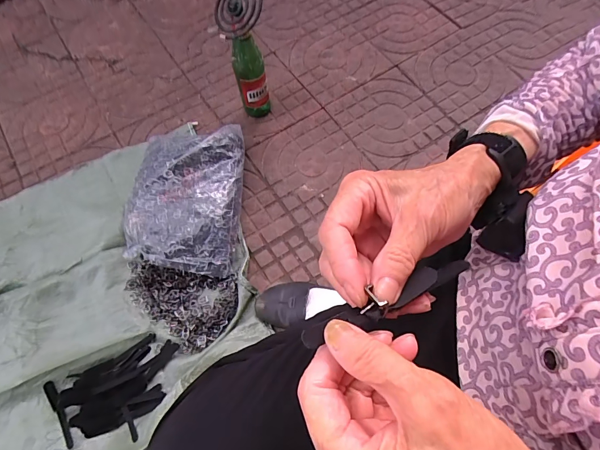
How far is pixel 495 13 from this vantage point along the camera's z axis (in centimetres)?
107.1

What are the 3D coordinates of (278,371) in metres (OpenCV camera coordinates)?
(-0.019, 0.128, 0.305)

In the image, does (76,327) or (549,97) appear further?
(76,327)

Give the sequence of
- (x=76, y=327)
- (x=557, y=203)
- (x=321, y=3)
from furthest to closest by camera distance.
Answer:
(x=321, y=3), (x=76, y=327), (x=557, y=203)

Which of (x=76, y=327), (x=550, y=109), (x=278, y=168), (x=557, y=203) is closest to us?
(x=557, y=203)

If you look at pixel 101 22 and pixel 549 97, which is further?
pixel 101 22

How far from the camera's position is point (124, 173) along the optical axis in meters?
0.819

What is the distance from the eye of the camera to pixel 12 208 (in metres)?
0.789

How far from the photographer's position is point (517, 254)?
0.887 ft

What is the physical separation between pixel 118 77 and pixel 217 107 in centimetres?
28.5

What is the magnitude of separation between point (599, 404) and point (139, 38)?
46.38 inches

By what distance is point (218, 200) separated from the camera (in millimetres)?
739

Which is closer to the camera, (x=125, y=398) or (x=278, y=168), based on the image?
(x=125, y=398)

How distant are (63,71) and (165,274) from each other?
26.86 inches

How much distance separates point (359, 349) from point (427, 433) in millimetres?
43

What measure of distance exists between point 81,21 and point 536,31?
1326mm

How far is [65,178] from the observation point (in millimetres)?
818

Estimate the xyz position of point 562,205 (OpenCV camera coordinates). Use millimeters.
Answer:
(169, -13, 225)

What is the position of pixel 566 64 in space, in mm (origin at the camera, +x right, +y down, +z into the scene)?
(242, -146, 318)

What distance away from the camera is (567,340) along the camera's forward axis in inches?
7.02

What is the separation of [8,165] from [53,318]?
419 mm

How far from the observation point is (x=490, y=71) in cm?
95.0

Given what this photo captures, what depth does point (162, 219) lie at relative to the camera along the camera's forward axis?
71.0 cm
